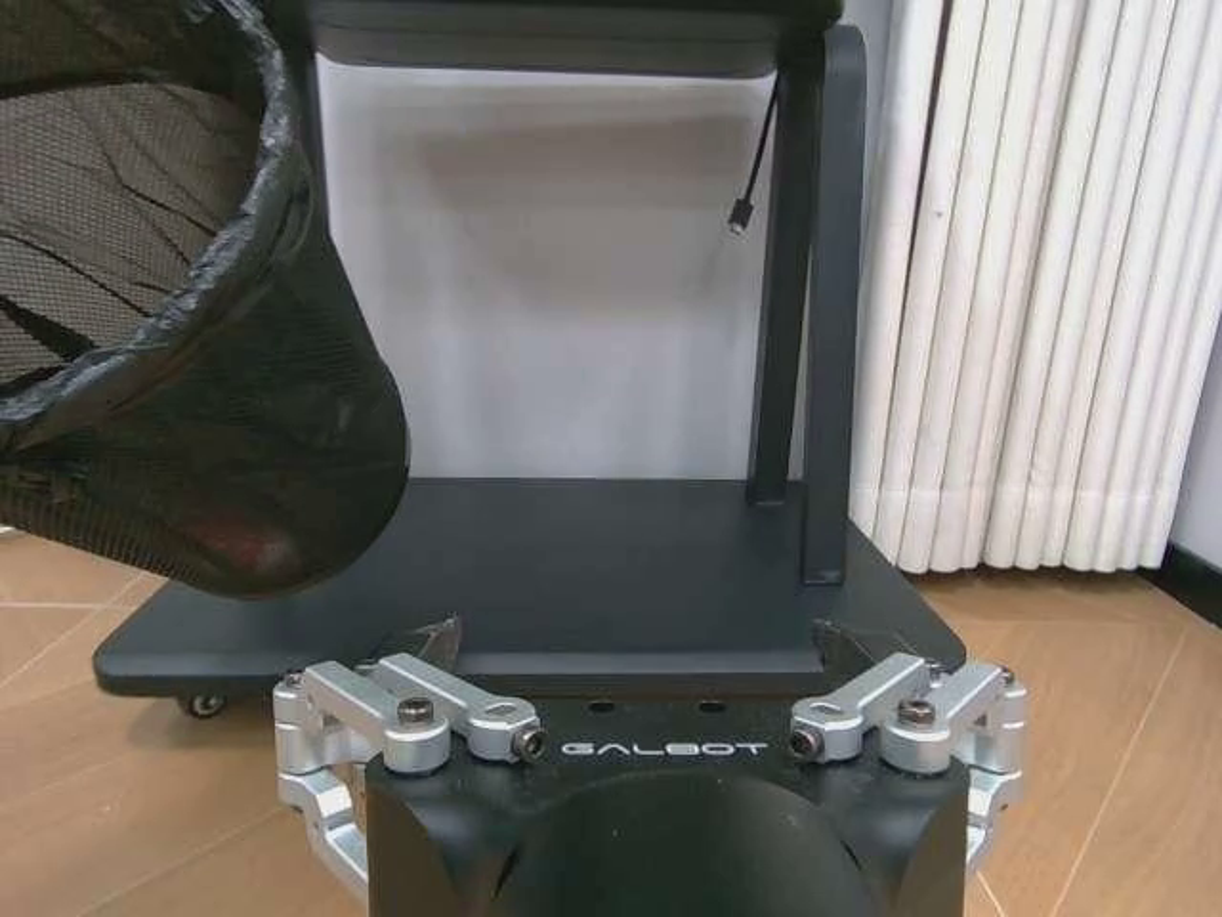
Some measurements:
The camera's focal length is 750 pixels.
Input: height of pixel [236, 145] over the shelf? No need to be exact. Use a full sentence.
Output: Relative to the shelf, the height of pixel [236, 145] is 36cm.
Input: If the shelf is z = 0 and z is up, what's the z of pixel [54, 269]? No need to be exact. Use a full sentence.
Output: Relative to the shelf, the height of pixel [54, 269] is 30cm.
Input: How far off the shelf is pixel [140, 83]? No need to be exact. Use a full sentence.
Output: Relative to the shelf, the height of pixel [140, 83] is 38cm.
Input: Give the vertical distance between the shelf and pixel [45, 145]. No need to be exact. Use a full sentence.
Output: Measured up from the shelf, pixel [45, 145] is at 36cm.
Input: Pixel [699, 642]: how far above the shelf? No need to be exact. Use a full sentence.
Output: Measured up from the shelf, pixel [699, 642] is at 0cm.
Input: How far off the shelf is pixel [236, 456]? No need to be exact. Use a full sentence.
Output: Pixel [236, 456] is 23cm above the shelf.
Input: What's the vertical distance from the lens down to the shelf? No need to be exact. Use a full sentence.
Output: The lens's height over the shelf is 33cm.
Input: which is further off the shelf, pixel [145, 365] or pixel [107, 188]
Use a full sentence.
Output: The one that's higher is pixel [107, 188].
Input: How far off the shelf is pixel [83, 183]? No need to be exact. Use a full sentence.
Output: Pixel [83, 183] is 34cm above the shelf.
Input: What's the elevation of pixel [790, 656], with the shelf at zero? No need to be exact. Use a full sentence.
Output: Measured up from the shelf, pixel [790, 656] is at 0cm.
